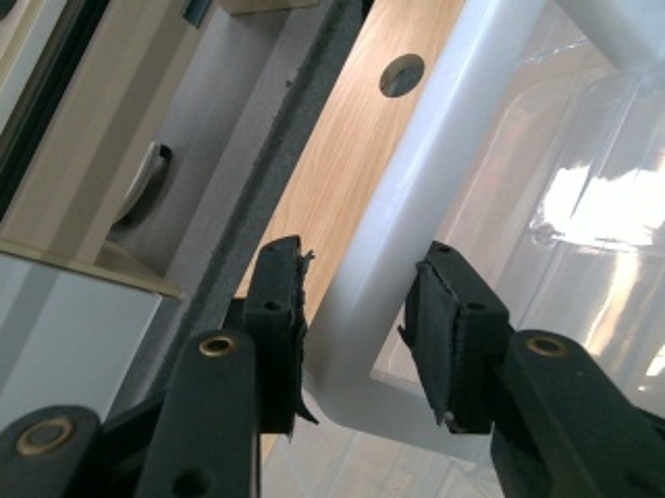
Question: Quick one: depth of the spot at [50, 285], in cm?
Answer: 121.3 cm

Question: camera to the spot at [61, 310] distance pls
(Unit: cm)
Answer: 125.0 cm

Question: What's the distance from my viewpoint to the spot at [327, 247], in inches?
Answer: 17.4 in

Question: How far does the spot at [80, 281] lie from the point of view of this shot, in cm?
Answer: 126.6 cm

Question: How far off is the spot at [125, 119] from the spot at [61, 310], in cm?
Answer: 58.0 cm

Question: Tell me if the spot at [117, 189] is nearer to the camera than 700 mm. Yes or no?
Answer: No

